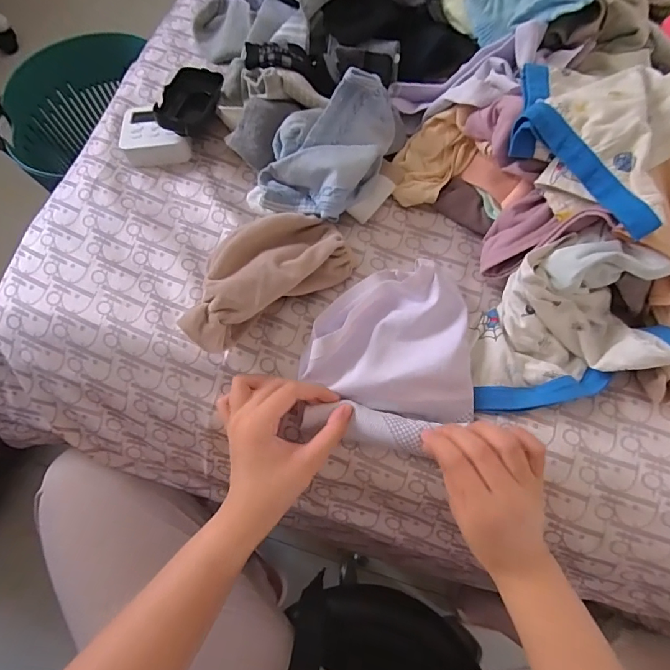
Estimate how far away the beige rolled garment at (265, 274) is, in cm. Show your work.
Edge pixels: (177, 324), (339, 231)
Real size ≈ 17.7 cm
Size in pixels = √((339 - 177)² + (324 - 231)²) = 187 px
Focal length ≈ 430 px
Distance = focal length × real size / size in pixels = 430 × 17.7 / 187 = 40.7 cm
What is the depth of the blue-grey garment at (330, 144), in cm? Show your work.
Edge pixels: (365, 72), (294, 212)
Real size ≈ 16.2 cm
Size in pixels = √((365 - 294)² + (212 - 72)²) = 157 px
Distance = focal length × real size / size in pixels = 430 × 16.2 / 157 = 44.4 cm
